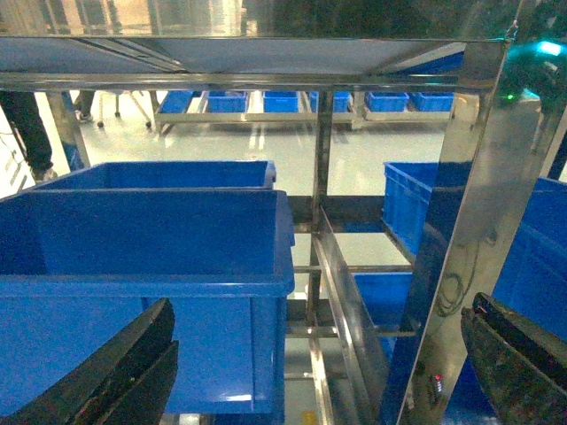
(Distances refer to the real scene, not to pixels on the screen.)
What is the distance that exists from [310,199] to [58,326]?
2.402 feet

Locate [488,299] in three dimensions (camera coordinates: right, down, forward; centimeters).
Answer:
(5.1, 2.0, 9.2)

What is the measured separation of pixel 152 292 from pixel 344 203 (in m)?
0.752

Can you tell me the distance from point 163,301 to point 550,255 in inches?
17.66

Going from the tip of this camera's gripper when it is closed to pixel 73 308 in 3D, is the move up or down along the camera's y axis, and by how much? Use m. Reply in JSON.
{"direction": "down", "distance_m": 0.060}

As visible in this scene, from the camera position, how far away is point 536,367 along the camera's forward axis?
7.5cm

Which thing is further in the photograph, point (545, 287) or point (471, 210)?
point (545, 287)

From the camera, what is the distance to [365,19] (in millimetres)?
143

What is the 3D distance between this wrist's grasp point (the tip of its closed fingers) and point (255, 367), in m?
0.310

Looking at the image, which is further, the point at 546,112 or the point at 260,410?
the point at 260,410

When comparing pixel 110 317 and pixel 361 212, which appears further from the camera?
pixel 361 212

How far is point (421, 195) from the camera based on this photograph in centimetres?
73.7

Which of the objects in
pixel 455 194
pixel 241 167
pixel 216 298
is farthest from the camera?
pixel 241 167

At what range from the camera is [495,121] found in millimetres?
168

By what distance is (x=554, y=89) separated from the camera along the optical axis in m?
0.149

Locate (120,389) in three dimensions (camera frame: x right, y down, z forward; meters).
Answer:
(-0.037, 0.036, 0.077)

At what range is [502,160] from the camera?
171 millimetres

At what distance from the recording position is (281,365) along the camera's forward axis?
384mm

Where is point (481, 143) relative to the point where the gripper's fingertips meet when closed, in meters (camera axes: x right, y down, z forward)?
(0.083, -0.060, 0.072)

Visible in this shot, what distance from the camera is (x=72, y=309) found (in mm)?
337

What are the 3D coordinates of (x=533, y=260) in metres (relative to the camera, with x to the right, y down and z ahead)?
(0.291, 0.047, 0.429)

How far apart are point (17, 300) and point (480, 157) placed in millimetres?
397

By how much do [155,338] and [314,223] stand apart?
91.0 cm

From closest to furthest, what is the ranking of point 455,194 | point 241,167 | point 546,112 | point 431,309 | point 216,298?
point 546,112 < point 455,194 < point 431,309 < point 216,298 < point 241,167

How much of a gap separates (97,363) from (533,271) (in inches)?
19.20

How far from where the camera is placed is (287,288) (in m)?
0.322

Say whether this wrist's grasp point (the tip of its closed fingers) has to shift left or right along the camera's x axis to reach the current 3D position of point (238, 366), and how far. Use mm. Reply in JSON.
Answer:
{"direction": "left", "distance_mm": 64}
